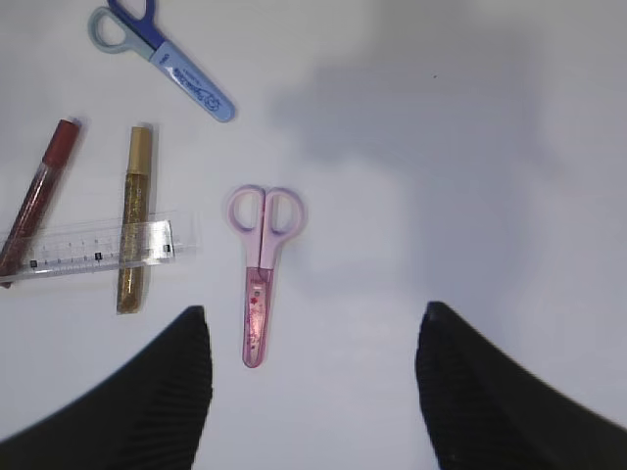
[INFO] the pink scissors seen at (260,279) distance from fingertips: 21 cm
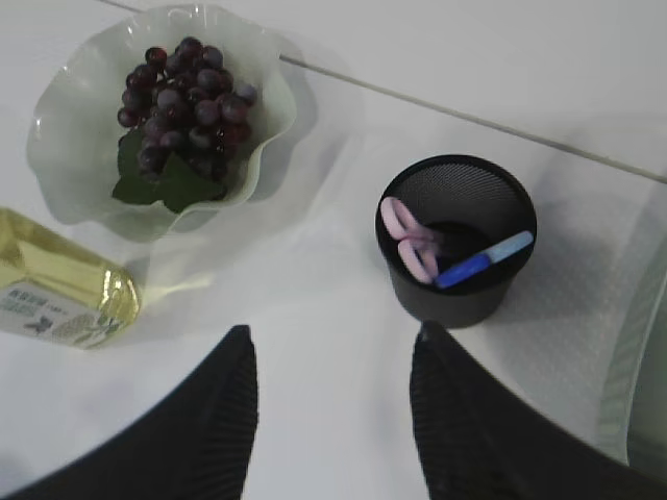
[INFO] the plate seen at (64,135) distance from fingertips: 40 cm
